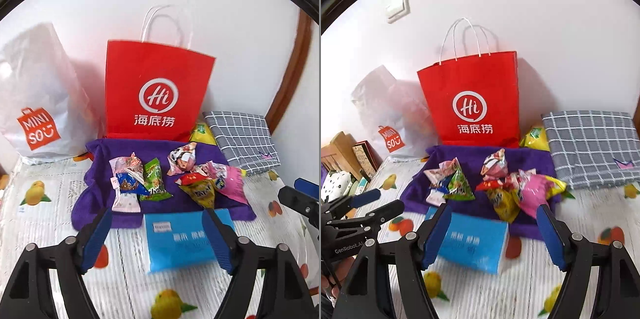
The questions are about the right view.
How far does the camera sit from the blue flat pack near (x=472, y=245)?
Its depth is about 8 in.
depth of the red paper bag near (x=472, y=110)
That's 14 in.
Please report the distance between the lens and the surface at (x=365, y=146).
Depth: 26 in.
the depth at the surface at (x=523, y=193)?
Estimated at 10 in.
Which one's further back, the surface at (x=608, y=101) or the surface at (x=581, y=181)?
the surface at (x=608, y=101)
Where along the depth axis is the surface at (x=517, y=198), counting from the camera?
Approximately 11 in.
